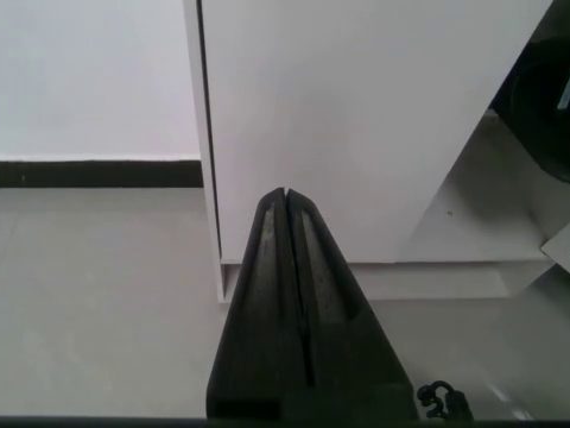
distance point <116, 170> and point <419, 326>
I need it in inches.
approx. 19.9 inches

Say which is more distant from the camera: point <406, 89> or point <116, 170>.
point <116, 170>

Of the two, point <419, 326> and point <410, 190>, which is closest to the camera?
point <410, 190>

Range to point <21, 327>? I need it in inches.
approx. 18.9 inches

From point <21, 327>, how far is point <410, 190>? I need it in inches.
approx. 20.0 inches

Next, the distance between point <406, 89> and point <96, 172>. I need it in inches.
approx. 19.2 inches

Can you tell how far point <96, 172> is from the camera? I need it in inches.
approx. 22.9 inches

